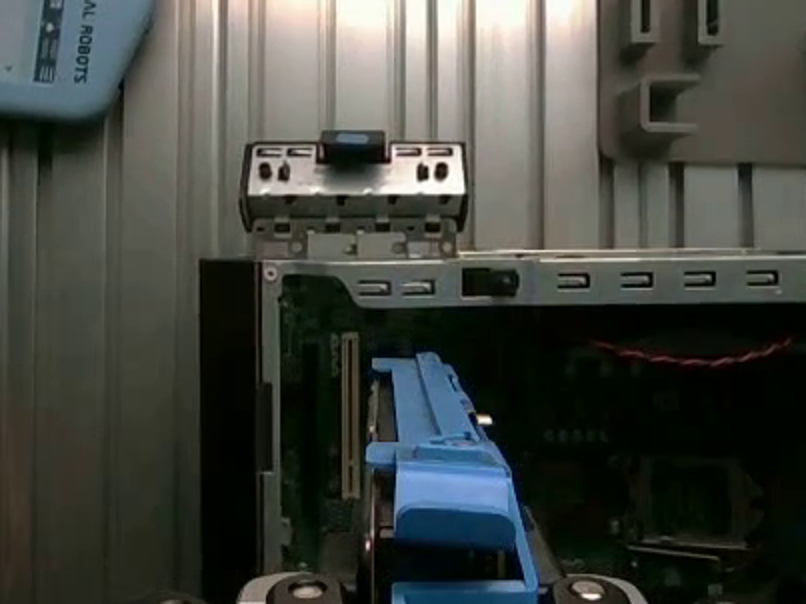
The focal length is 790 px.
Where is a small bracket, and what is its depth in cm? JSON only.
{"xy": [649, 123], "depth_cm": 40.3}
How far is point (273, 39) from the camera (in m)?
0.448
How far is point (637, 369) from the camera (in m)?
0.423
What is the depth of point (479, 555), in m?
0.122
